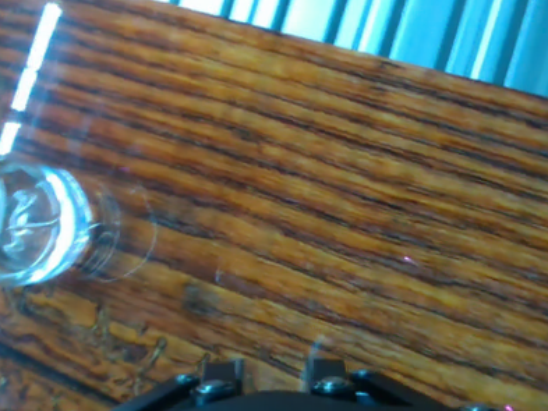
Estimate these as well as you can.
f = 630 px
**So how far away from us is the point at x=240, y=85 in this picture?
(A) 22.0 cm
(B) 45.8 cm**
B

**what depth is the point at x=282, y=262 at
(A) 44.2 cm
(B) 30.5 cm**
A

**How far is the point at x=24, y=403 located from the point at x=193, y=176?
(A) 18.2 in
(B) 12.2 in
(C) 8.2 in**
C

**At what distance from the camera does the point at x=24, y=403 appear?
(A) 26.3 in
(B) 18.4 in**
B

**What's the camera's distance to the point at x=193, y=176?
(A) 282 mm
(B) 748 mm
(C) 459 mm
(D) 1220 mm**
C

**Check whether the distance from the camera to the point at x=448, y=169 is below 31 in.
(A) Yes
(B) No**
A

